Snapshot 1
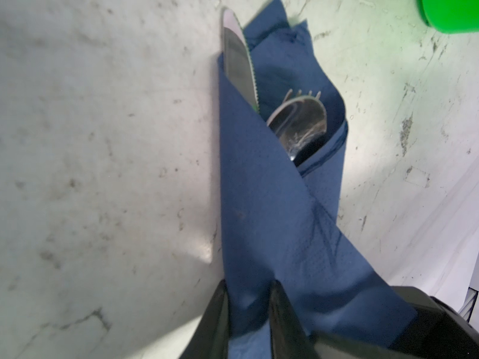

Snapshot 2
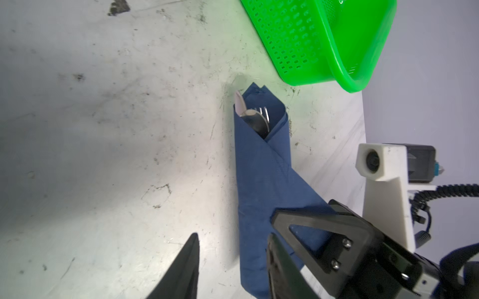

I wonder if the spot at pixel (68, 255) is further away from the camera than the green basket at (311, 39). no
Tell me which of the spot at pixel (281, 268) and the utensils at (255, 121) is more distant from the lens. the utensils at (255, 121)
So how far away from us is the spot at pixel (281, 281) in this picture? approximately 6.7cm
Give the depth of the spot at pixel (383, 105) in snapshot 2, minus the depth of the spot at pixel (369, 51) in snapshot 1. 39.5cm
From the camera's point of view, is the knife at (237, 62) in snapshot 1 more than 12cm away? no
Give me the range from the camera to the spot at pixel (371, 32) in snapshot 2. approximately 28.6cm
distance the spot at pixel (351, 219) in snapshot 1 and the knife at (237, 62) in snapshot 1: approximately 11.9cm
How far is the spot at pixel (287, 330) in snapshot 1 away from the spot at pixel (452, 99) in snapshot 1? approximately 23.5cm
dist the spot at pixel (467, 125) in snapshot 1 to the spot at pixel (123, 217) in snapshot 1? approximately 31.4cm
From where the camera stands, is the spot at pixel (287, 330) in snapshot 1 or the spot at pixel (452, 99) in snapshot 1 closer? the spot at pixel (287, 330) in snapshot 1
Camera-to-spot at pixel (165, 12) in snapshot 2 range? approximately 17.2cm
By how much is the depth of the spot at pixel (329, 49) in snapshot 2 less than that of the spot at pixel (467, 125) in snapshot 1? 2.6cm
